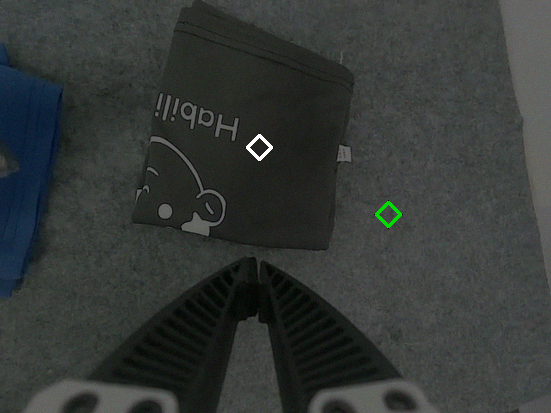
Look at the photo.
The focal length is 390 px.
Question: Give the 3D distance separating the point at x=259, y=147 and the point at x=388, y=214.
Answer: 14.1 cm

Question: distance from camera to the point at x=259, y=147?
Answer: 31.8 cm

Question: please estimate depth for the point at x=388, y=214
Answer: 36.9 cm

